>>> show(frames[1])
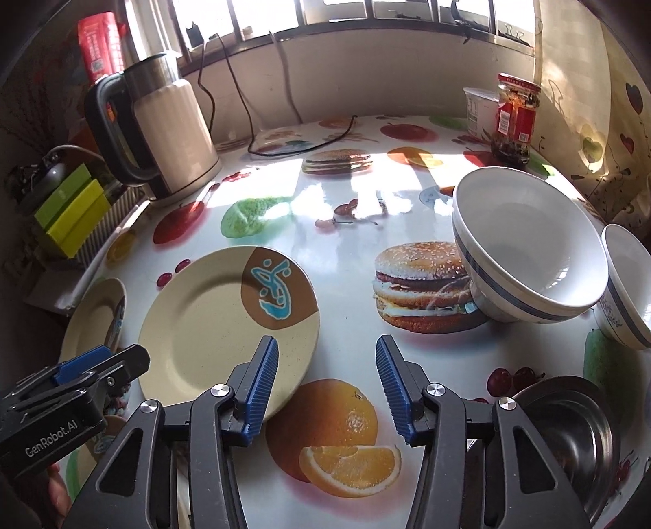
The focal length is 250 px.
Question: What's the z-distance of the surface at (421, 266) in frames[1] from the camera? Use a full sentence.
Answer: The surface at (421, 266) in frames[1] lies at roughly 18.0 centimeters from the camera.

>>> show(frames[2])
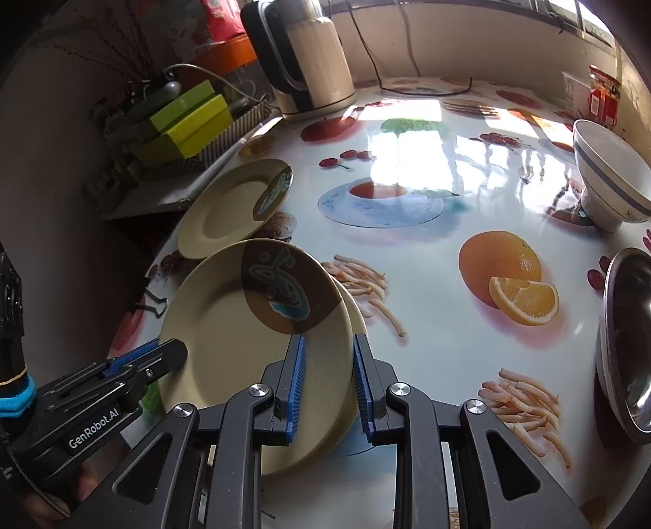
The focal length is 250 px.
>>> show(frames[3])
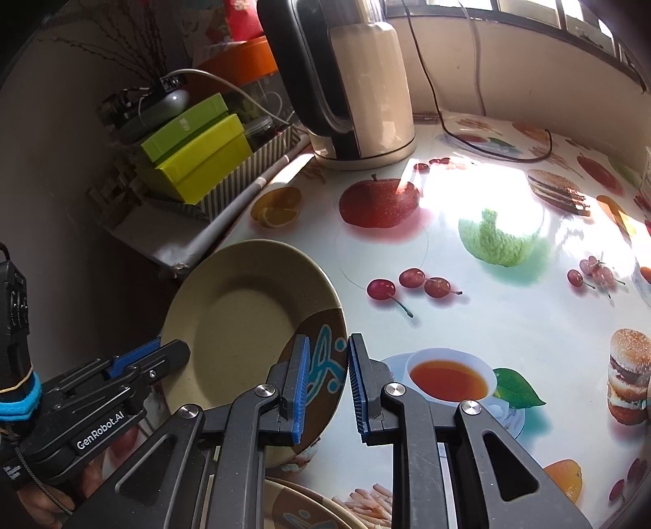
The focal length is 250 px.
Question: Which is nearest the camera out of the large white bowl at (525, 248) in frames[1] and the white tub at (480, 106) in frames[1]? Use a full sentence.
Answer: Comparing the large white bowl at (525, 248) in frames[1] and the white tub at (480, 106) in frames[1], the smaller distance from the camera belongs to the large white bowl.

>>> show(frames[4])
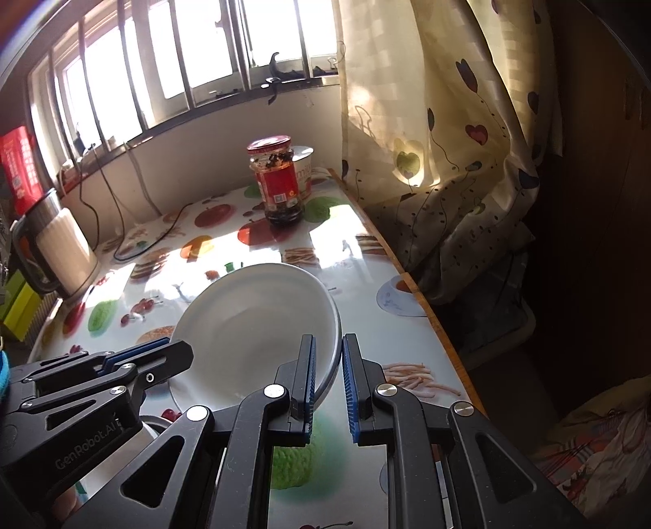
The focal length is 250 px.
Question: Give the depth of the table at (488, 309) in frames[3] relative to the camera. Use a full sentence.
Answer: The camera sees the table at (488, 309) in frames[3] at a depth of 14.5 centimeters.

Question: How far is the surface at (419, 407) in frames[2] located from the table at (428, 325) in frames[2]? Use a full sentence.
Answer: The Euclidean distance from the surface at (419, 407) in frames[2] to the table at (428, 325) in frames[2] measures 7.7 centimeters.

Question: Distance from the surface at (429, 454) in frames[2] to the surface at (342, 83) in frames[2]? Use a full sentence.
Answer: The real-world distance between the surface at (342, 83) in frames[2] and the surface at (429, 454) in frames[2] is approximately 45.9 centimeters.

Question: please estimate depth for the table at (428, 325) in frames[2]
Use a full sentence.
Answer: The picture puts the table at (428, 325) in frames[2] at a depth of 13.6 centimeters.

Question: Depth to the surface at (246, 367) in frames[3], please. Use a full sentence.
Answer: The z-distance from the camera to the surface at (246, 367) in frames[3] is 14.0 centimeters.

